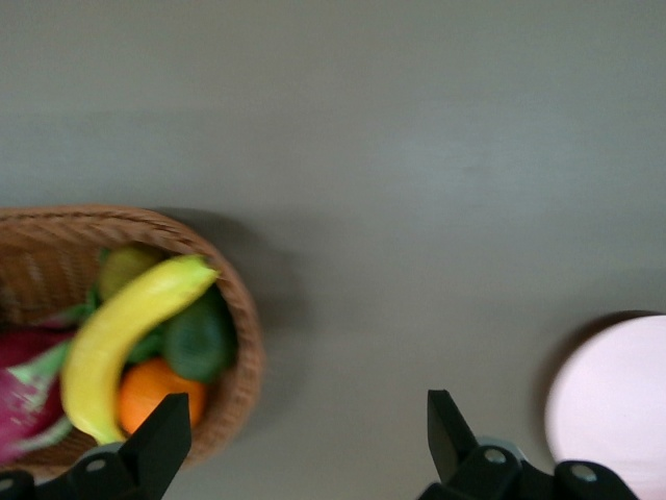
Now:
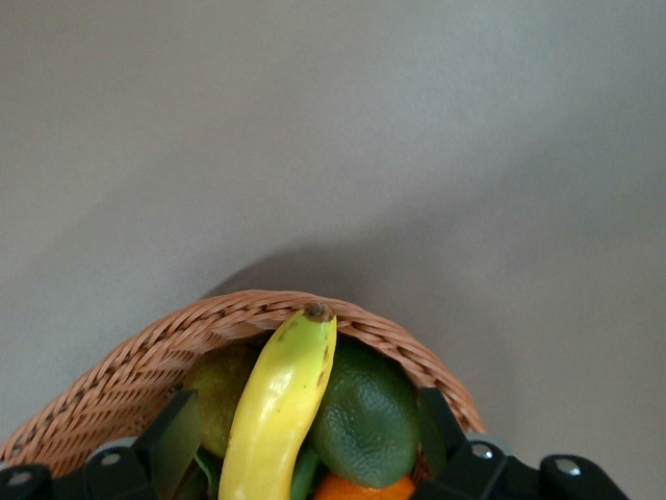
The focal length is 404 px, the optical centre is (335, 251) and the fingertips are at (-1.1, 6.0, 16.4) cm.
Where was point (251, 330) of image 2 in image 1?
[171, 247]
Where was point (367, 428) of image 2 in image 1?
[197, 341]
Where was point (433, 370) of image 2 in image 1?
[251, 333]
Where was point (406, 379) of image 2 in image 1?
[234, 330]
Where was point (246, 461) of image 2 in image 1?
[117, 311]
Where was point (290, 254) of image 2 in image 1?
[225, 219]
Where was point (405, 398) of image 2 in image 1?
[227, 340]
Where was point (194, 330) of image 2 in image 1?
[139, 225]
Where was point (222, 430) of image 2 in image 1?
[114, 288]
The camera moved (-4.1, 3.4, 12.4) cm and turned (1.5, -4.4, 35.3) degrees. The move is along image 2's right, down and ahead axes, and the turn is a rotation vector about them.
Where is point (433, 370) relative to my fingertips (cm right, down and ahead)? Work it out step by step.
Same point in image 1: (251, 333)
Lens distortion: small
Without the rotation = (251, 333) rotated by (-1.5, 4.4, -35.3) degrees = (346, 367)
Shift in x = 346 - 433 = -87 px
Pixels from centre = 346 - 335 = 11 px
Depth = (focal length × move right - pixels from centre × move ahead) / shift = (404 × (-4.1) - 11 × 12.4) / (-87) = (-1656.4 - 136.4) / (-87) = -1792.8 / (-87) = 20.6 cm
Right of the camera = (x - centre x) × depth / focal length = (433 - 335) × 20.6 / 404 = 5.0 cm
Down from the camera = (y - centre y) × depth / focal length = (370 - 251) × 20.6 / 404 = 6.1 cm
Offset = (right, down, depth) - fingertips = (5.0, 6.1, 20.6) - (-1.1, 6.0, 16.4) = (6.1, 0.1, 4.2) cm
Would the fingertips close on that exact spot? no
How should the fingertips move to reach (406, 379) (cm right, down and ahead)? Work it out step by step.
Same point in image 1: (234, 330)
Lens distortion: small
Without the rotation = (234, 330) rotated by (-1.5, 4.4, -35.3) degrees = (331, 374)
Shift in x = 331 - 406 = -75 px
Pixels from centre = 331 - 335 = -4 px
Depth = (focal length × move right - pixels from centre × move ahead) / shift = (404 × (-4.1) - (-4) × 12.4) / (-75) = (-1656.4 - (-49.6)) / (-75) = -1606.8 / (-75) = 21.4 cm
Right of the camera = (x - centre x) × depth / focal length = (406 - 335) × 21.4 / 404 = 3.8 cm
Down from the camera = (y - centre y) × depth / focal length = (379 - 251) × 21.4 / 404 = 6.8 cm
Offset = (right, down, depth) - fingertips = (3.8, 6.8, 21.4) - (-1.1, 6.0, 16.4) = (4.9, 0.8, 5.0) cm
Would the fingertips close on that exact spot? no
